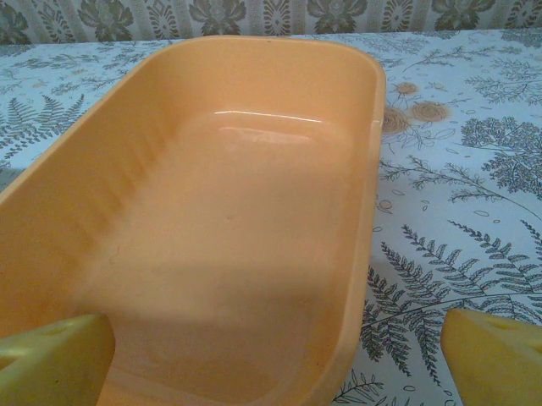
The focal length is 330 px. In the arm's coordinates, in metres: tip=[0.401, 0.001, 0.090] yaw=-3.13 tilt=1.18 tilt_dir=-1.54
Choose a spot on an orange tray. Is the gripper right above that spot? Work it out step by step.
Orange tray: at (198, 211)
Where the gripper would land: (286, 391)
Offset right in the image ≈ -0.052 m
Offset up in the image ≈ 0.106 m
Image right, in the arm's axes = (cos(yaw), sin(yaw)) = (cos(-3.13), sin(-3.13)) = (-1.000, -0.012)
Image up, in the arm's axes = (-sin(yaw), cos(yaw)) = (0.012, -1.000)
Move = offset right × image right + offset up × image up = -0.052 × (-1.000, -0.012) + 0.106 × (0.012, -1.000) = (0.053, -0.105) m
Goal = tip + move = (0.401, 0.001) + (0.053, -0.105) = (0.454, -0.104) m
Length of the move = √(0.053² + (-0.105)²) = 0.118 m
Lined up (within 0.02 m)? 0.118 ≥ 0.02, so no
